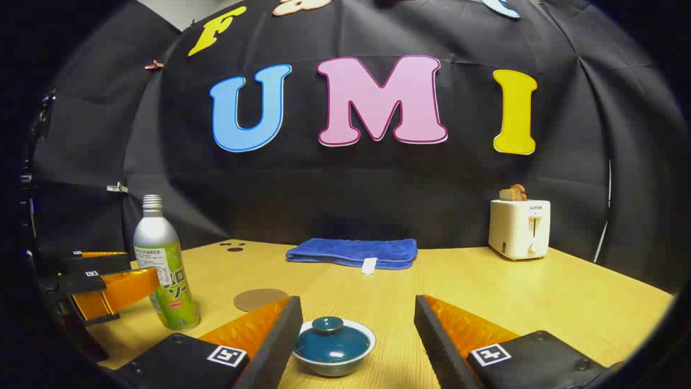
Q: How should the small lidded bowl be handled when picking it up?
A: Gently, keeping it level so the lid stays on.
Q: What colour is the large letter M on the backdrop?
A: The letter M is pink.
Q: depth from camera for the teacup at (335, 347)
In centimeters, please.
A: 13.8
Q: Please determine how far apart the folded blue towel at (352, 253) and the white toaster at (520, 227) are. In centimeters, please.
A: 45.5
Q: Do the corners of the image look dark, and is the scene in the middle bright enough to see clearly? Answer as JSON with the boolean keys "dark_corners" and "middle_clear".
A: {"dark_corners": true, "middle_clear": true}
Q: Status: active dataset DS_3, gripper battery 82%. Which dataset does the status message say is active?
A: The active dataset is DS_3.
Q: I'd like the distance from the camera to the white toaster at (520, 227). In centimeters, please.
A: 43.8
